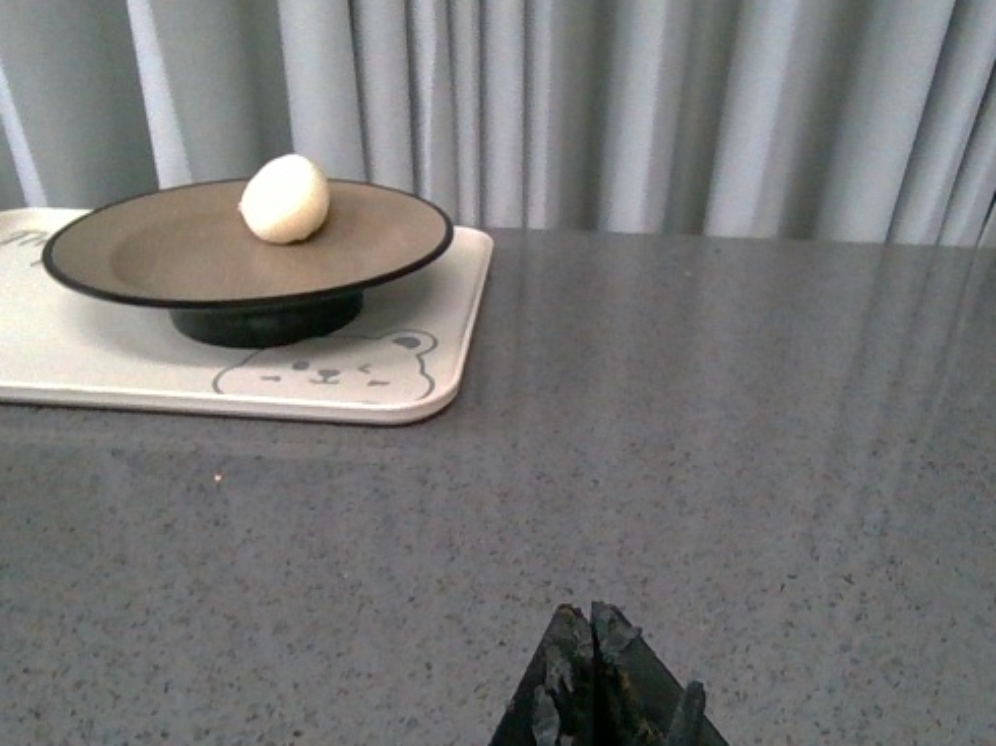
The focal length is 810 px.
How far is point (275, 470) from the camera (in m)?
0.357
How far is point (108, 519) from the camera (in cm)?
32.5
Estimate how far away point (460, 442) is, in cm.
38.1
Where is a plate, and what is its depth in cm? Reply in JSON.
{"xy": [179, 251], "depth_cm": 50.2}
